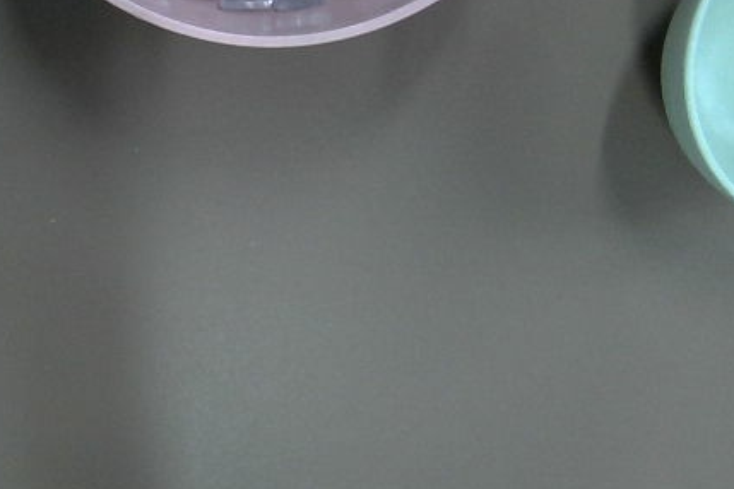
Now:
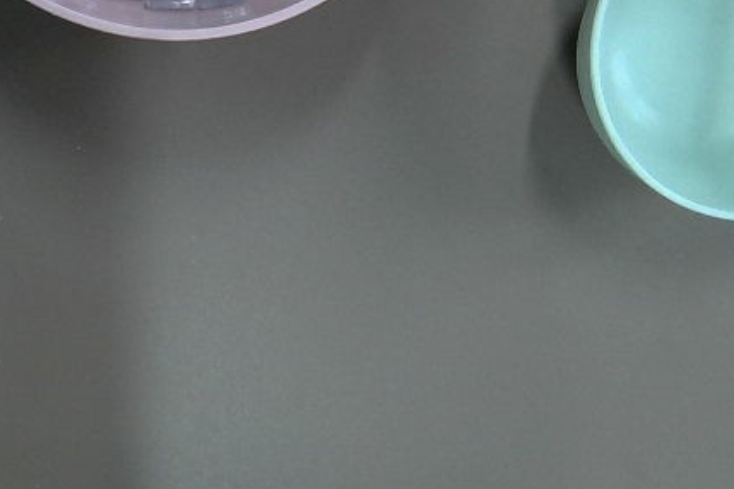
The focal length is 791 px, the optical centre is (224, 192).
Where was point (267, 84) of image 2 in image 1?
[333, 87]
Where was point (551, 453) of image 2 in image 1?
[611, 469]
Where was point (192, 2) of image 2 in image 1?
[268, 3]
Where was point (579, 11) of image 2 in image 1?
[663, 16]
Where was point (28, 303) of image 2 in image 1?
[80, 307]
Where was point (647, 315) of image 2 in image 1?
[715, 331]
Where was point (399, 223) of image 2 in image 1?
[465, 232]
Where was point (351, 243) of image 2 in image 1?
[415, 252]
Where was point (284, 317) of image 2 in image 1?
[343, 326]
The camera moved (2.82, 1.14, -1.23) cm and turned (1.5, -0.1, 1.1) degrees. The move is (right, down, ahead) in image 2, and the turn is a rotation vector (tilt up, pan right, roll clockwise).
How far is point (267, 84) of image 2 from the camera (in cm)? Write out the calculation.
Same point in image 1: (333, 87)
Lens distortion: small
Without the rotation = (333, 87) rotated by (-1.5, 0.1, -1.1) degrees = (332, 106)
Parallax in x = 332 − 267 = 65 px
Pixels from centre = 332 − 224 = 108 px
Depth = (focal length × move right − pixels from centre × move ahead) / parallax = (791 × 2.82 − 108 × (-1.23)) / 65 = (2230.62 − (-132.84)) / 65 = 2363.46 / 65 = 36.4 cm
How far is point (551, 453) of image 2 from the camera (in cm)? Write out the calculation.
Same point in image 1: (611, 469)
Lens distortion: small
Without the rotation = (611, 469) rotated by (-1.5, 0.1, -1.1) degrees = (622, 485)
Parallax in x = 622 − 551 = 71 px
Pixels from centre = 622 − 224 = 398 px
Depth = (focal length × move right − pixels from centre × move ahead) / parallax = (791 × 2.82 − 398 × (-1.23)) / 71 = (2230.62 − (-489.54)) / 71 = 2720.16 / 71 = 38.3 cm
